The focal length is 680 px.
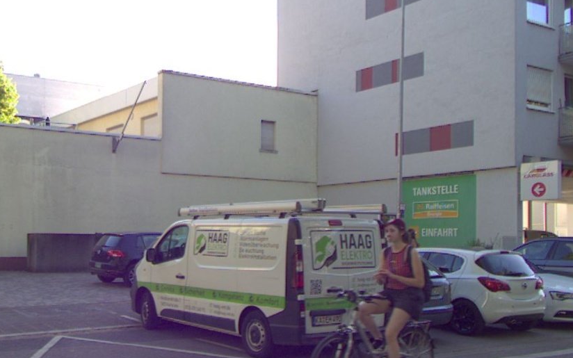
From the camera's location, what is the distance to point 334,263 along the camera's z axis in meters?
9.53

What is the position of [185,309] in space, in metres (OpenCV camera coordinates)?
(-1.62, 2.00, 10.77)

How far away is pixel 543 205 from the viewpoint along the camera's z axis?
49.1 m

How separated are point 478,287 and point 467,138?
47.5 ft

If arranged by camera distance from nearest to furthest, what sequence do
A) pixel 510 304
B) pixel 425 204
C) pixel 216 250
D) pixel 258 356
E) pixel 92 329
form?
1. pixel 258 356
2. pixel 216 250
3. pixel 92 329
4. pixel 510 304
5. pixel 425 204

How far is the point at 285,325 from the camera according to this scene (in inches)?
357

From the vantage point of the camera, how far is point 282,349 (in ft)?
32.6

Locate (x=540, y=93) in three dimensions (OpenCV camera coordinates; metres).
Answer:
(8.60, -2.78, 26.65)

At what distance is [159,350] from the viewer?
9.45m

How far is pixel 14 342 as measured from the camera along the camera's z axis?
974 centimetres

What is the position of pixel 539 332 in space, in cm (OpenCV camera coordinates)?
(413, 251, 1246)

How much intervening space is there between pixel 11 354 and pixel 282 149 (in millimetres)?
22748

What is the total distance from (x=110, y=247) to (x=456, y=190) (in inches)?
549

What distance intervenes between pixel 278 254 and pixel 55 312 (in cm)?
553

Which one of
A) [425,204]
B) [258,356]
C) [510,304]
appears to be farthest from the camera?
[425,204]

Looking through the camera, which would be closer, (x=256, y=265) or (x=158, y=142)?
(x=256, y=265)

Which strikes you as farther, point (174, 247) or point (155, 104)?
point (155, 104)

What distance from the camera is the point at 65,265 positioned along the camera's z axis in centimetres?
2173

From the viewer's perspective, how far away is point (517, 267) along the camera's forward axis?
42.1 feet

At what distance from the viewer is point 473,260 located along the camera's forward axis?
41.8 feet

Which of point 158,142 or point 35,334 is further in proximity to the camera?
point 158,142

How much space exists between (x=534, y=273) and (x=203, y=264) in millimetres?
6210

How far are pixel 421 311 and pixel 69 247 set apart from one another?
55.5ft
